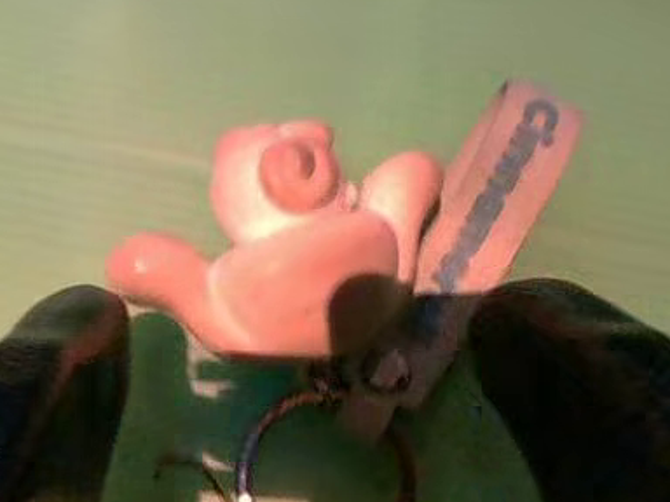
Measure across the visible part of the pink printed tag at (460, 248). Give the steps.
Physical span ≈ 6.0 cm
Endpoints: (356, 433), (548, 95)
Span in pixels = √((548 - 356)² + (433 - 95)²) = 389 px
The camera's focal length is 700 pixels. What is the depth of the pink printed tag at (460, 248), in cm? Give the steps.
Distance from the camera = focal length · physical span / span in pixels = 700 · 6.0 / 389 = 10.8 cm
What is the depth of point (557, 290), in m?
0.093
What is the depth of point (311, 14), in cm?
14.1
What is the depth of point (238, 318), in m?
0.095
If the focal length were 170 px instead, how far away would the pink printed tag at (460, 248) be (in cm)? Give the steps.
Distance from the camera = focal length · physical span / span in pixels = 170 · 6.0 / 389 = 2.6 cm
